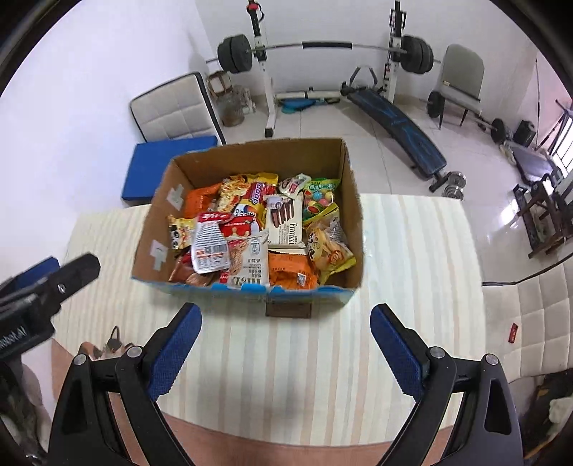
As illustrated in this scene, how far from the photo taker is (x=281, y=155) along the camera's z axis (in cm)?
36.1

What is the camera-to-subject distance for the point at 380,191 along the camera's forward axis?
1.195 m

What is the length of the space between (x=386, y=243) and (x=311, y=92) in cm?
167.0

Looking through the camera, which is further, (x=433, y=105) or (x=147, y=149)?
(x=433, y=105)

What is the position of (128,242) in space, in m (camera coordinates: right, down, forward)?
(-0.383, -0.002, 0.436)

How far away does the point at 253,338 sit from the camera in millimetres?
321

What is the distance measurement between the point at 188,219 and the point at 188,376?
0.283m

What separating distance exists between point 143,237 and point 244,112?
5.895ft

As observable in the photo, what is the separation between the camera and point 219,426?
0.261 metres

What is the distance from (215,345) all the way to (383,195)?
40.7cm

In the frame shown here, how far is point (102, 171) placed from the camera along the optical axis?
2.034 ft

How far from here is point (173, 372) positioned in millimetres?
74

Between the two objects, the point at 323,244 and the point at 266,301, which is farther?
the point at 266,301

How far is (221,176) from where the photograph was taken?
16.28 inches

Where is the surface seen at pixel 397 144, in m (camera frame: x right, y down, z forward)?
(0.797, -0.706, 1.339)

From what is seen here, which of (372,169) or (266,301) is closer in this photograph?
(266,301)

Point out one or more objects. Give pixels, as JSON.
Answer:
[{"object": "barbell rack", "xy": [321, 46]}]

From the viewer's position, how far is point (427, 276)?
1.054 ft
